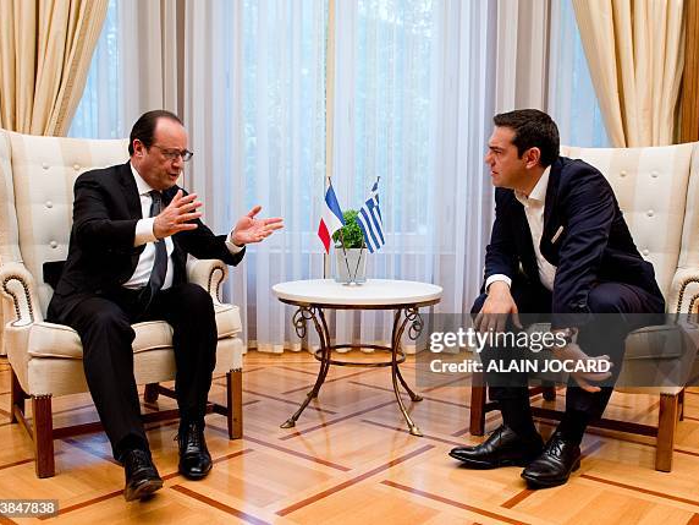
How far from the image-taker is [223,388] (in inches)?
128

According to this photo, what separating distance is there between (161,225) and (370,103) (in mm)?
2027

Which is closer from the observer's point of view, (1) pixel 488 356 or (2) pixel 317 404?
(1) pixel 488 356

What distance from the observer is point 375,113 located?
3.89 metres

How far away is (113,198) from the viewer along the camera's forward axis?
2.36 m

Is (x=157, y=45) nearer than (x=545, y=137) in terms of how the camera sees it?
No

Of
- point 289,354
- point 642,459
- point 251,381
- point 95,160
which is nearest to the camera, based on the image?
point 642,459

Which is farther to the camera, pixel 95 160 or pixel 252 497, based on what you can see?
pixel 95 160

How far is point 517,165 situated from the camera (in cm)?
227

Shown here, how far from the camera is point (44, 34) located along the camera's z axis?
369 centimetres

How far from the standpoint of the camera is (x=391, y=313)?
4.00 m

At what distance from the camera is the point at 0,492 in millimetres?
2004

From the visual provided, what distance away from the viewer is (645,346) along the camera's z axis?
7.10ft

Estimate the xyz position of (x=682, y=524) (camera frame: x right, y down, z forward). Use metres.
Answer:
(0.84, 0.66, 1.84)

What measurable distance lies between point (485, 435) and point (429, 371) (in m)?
1.09

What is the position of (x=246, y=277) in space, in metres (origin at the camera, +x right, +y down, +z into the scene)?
(-0.56, 0.08, 3.97)

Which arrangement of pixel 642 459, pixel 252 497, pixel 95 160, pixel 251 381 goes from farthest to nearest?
1. pixel 251 381
2. pixel 95 160
3. pixel 642 459
4. pixel 252 497

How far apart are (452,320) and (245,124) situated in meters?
1.55

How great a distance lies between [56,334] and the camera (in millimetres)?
2081

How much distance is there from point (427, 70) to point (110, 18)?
1.70 meters

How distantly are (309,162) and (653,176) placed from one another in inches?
72.3

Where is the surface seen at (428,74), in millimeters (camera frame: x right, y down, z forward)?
(421, -1004, 3897)

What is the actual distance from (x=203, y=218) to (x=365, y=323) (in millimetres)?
1047
